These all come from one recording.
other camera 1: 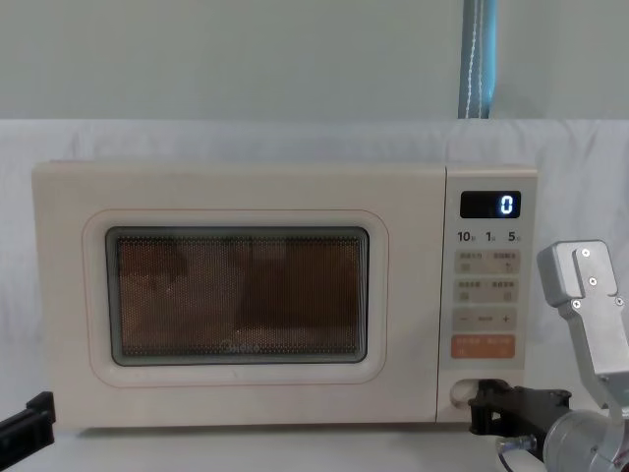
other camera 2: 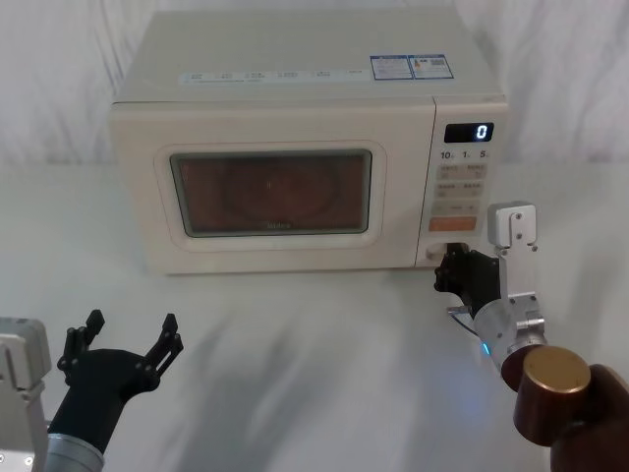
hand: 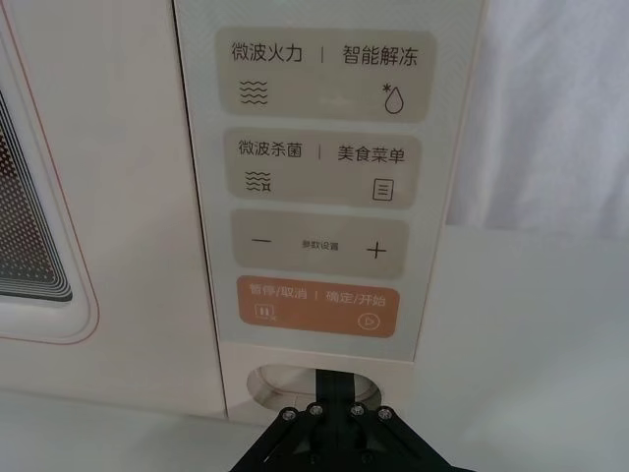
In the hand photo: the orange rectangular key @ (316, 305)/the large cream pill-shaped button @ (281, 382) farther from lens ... The large cream pill-shaped button.
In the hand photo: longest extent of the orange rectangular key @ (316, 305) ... 59 mm.
